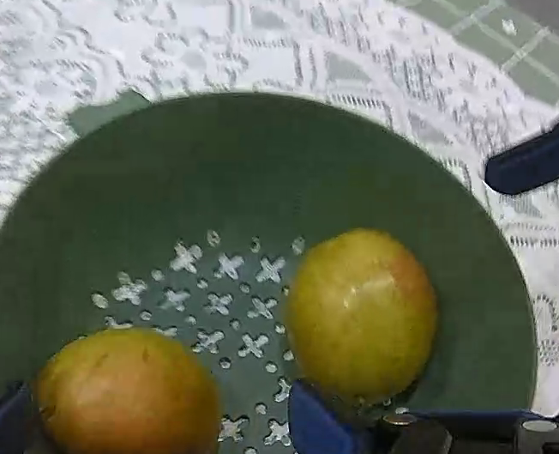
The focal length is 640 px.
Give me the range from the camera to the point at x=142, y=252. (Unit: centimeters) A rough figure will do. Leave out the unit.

30

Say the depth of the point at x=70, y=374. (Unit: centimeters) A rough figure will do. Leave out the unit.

20

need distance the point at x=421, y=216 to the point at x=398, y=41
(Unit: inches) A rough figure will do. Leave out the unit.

9

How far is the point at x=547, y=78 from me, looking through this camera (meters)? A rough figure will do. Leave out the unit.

0.47

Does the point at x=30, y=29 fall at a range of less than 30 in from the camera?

Yes.

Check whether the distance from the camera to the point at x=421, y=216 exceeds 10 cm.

Yes.

